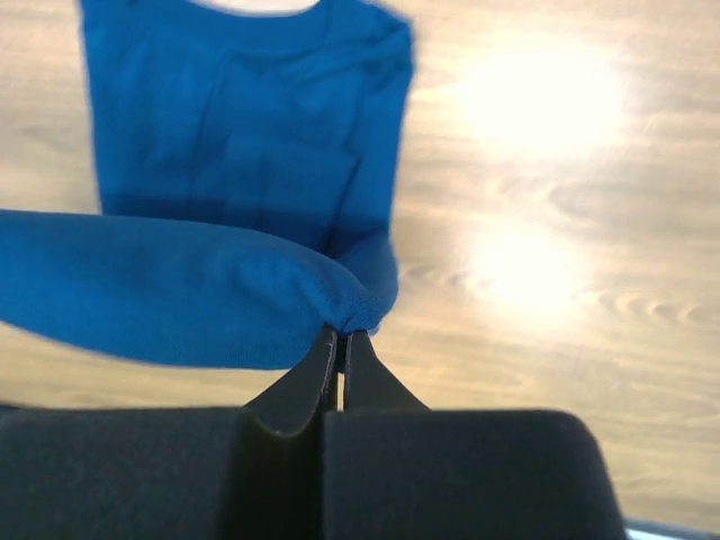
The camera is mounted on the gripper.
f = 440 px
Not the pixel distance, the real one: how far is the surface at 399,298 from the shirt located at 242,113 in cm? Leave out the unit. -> 17.1
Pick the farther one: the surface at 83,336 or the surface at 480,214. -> surface at 480,214
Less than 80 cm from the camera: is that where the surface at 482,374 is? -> Yes.
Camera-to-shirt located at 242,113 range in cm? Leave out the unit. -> 29.6
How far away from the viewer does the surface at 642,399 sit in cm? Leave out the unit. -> 34.0
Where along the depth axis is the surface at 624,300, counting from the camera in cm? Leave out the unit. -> 31.6
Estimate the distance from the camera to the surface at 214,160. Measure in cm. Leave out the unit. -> 30.8
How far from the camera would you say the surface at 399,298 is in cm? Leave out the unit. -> 33.3
